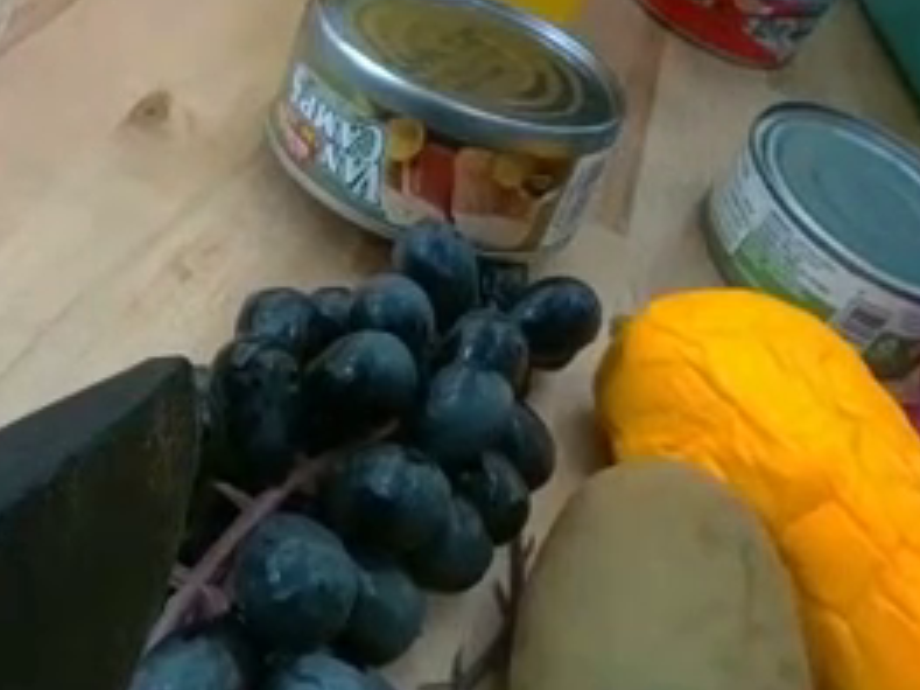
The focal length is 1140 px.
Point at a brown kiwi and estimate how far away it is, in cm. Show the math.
Pixel: (645, 632)
Endpoints: (515, 640), (802, 640)
Size in pixels = 802 - 515 = 287 px
True size ≈ 4.7 cm
Depth = focal length * true size / size in pixels = 1140 * 4.7 / 287 = 18.7 cm
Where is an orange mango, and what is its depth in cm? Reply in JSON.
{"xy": [851, 509], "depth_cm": 21.0}
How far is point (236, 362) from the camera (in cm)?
19.1
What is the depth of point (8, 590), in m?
0.073
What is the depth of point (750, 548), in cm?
19.5
